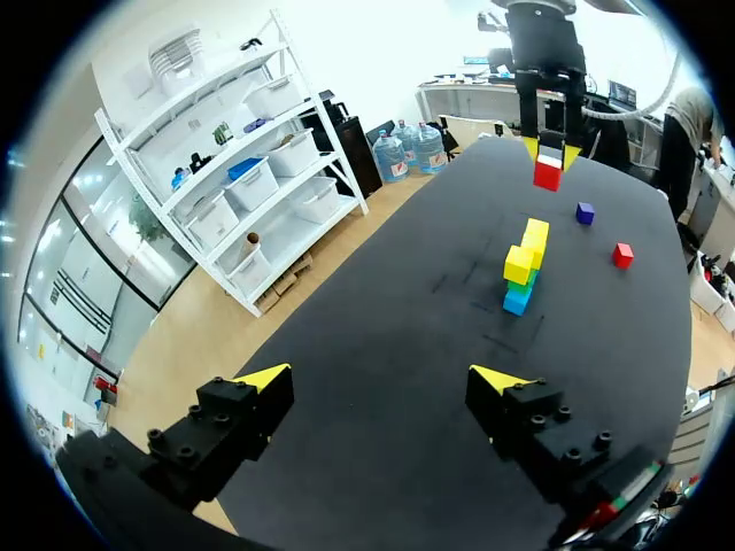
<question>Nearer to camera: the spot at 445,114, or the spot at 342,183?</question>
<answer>The spot at 342,183.</answer>
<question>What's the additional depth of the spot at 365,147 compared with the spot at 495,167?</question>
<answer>1.16m.</answer>
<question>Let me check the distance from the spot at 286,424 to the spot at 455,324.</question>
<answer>0.28m.</answer>
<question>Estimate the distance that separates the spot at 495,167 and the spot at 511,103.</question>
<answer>2.21m.</answer>
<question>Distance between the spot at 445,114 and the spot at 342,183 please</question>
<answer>1.61m.</answer>
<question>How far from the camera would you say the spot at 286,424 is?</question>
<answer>0.28m.</answer>
